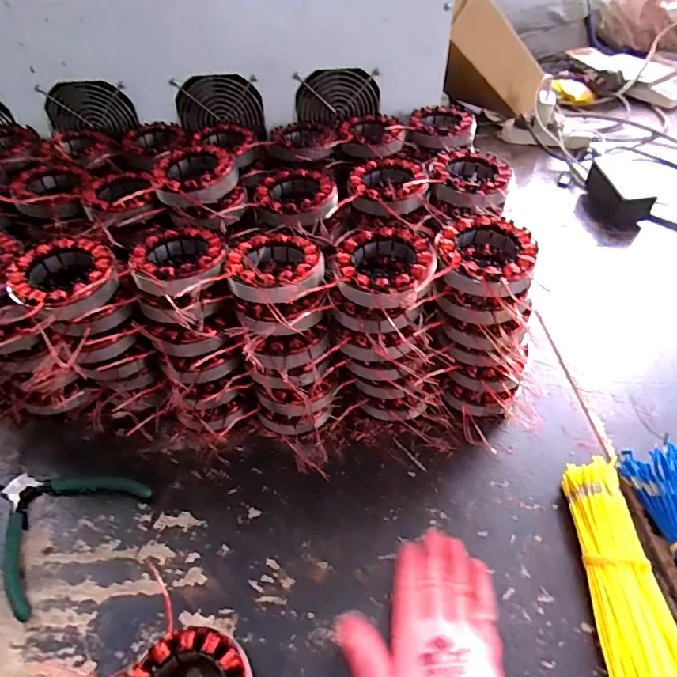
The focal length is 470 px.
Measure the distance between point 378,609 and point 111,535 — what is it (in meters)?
0.251

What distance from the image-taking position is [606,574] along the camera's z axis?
0.382m

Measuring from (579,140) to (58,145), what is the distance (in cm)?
87.9

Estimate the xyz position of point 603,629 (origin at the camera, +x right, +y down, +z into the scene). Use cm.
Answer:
(19.9, 22.0, 36.1)

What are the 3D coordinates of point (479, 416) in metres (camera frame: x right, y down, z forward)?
(0.151, 0.083, 0.508)

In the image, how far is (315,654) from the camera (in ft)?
1.189

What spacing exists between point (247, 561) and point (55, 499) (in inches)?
8.02

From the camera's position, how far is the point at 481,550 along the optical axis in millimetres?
418

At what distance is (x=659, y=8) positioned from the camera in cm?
123.6

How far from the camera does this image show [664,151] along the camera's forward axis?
953 mm

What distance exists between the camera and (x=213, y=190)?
498 millimetres

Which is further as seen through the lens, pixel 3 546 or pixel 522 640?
pixel 3 546

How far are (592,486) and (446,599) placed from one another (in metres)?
0.165

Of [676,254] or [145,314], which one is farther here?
[676,254]

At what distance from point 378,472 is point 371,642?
15.7cm

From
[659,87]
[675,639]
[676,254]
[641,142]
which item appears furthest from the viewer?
[659,87]

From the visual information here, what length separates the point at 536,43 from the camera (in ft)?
4.575

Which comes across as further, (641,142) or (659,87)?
(659,87)

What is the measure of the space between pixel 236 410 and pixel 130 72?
20.04 inches

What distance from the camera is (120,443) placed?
49.6 cm

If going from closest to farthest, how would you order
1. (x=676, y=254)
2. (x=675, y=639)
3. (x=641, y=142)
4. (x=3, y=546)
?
(x=675, y=639)
(x=3, y=546)
(x=676, y=254)
(x=641, y=142)

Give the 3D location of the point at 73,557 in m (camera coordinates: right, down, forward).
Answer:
(-0.238, 0.196, 0.420)

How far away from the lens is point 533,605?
0.386 meters
